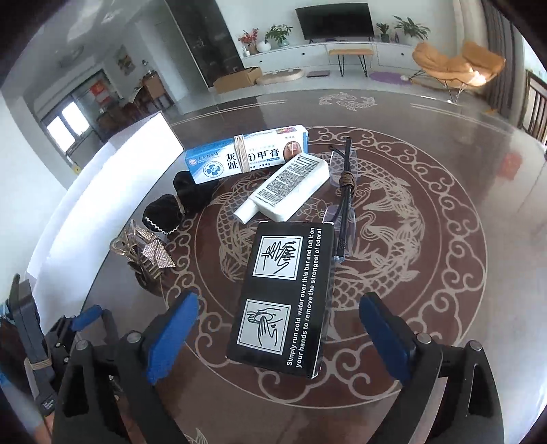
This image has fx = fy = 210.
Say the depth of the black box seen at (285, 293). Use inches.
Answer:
Its depth is about 4.9 inches.
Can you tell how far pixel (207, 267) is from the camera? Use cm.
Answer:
Estimated at 19.8 centimetres.
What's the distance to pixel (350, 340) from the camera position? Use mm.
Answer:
Depth: 129 millimetres.
